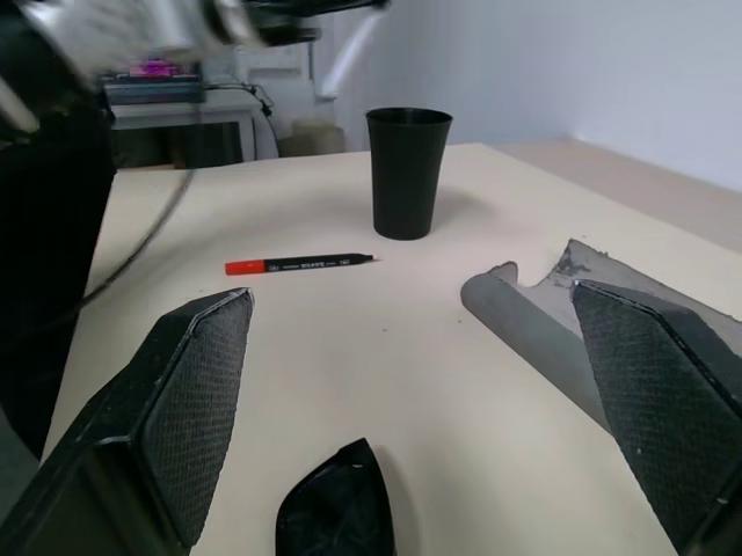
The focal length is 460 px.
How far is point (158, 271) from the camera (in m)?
0.392
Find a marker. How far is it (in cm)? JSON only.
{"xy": [326, 261], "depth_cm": 40.4}
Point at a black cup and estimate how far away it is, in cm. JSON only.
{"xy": [408, 203], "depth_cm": 43.3}
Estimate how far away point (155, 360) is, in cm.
6.6
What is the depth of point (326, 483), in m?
0.199
